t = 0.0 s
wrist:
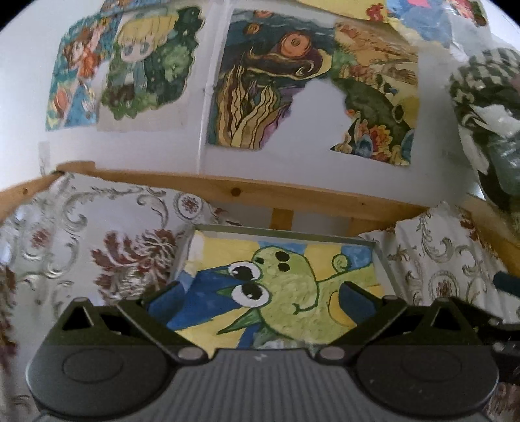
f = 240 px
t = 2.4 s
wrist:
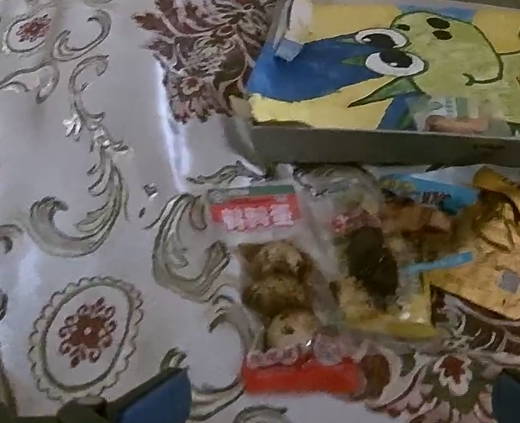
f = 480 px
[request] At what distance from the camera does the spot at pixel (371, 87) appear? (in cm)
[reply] Roughly 38.7 cm.
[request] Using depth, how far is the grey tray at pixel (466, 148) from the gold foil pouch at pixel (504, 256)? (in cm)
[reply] Roughly 8.6 cm.
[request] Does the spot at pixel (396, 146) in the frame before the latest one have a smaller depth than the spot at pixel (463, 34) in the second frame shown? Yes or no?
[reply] No.
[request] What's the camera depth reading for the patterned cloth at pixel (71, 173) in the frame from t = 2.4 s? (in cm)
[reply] Roughly 31.5 cm.
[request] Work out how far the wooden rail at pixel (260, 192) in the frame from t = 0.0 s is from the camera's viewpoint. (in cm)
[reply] Roughly 49.8 cm.
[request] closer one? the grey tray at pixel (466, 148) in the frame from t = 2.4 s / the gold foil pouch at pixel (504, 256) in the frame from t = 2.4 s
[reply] The gold foil pouch.
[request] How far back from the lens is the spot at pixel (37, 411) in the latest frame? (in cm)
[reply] Roughly 19.4 cm.
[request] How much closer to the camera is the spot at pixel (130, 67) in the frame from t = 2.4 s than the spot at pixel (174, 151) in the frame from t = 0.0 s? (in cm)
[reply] 16.0 cm.
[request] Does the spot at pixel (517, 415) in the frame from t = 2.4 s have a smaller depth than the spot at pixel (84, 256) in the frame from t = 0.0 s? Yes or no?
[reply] Yes.
